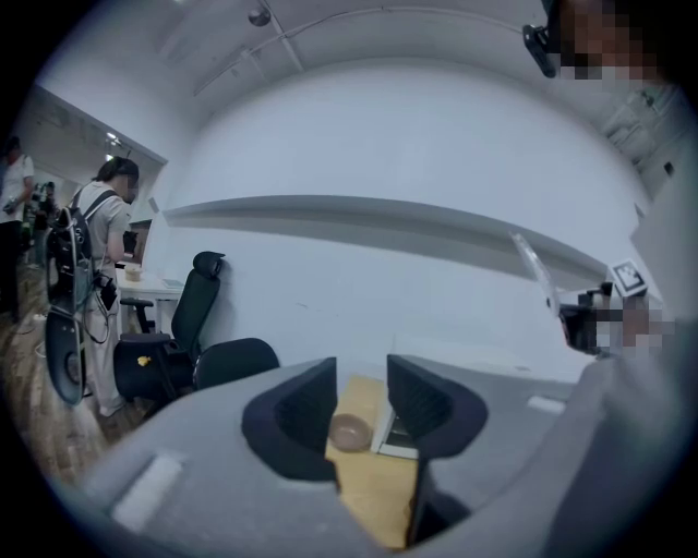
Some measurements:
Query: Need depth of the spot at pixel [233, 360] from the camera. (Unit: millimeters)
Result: 555
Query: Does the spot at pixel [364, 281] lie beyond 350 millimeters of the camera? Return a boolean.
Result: true
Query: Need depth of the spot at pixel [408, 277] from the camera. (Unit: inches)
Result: 28.5
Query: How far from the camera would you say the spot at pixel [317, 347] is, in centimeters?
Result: 76.8
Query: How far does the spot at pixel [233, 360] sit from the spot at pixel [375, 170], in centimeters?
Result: 100.5
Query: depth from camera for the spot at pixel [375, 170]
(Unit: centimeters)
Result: 63.1
